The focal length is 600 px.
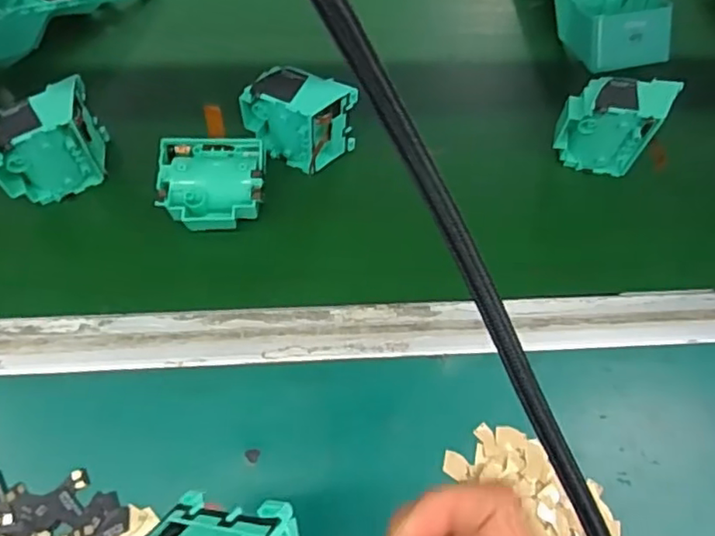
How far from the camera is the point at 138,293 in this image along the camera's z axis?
19.53 inches

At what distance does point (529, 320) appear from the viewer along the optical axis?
420 mm

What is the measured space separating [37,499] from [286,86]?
306mm

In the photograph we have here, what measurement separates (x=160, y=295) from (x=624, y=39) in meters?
0.451

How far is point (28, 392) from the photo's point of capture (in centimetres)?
38.6

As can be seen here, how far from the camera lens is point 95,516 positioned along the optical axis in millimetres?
360

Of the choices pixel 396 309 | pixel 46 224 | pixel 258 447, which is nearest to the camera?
pixel 258 447

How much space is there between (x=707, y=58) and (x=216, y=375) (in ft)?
1.801

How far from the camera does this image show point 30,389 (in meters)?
0.387

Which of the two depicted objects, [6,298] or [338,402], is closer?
[338,402]

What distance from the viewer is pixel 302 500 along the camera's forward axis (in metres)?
0.375

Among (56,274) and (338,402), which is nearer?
(338,402)

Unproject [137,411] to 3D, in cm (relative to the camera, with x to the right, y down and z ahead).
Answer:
(-14.2, 9.1, 38.8)

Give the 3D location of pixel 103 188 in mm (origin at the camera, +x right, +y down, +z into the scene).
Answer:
(-206, -65, 480)

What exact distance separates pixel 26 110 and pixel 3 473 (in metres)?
0.235

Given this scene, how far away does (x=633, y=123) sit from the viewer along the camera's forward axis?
17.40 inches

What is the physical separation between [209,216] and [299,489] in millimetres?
197

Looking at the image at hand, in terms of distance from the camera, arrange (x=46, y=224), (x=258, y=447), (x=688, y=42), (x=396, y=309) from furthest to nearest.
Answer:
(x=688, y=42), (x=46, y=224), (x=396, y=309), (x=258, y=447)

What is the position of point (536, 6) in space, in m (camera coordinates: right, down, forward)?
(0.178, -0.261, 0.584)

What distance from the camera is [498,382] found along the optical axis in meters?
0.405

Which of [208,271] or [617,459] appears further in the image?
[208,271]

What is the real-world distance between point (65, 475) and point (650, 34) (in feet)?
1.817

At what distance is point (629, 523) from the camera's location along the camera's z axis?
37.5cm
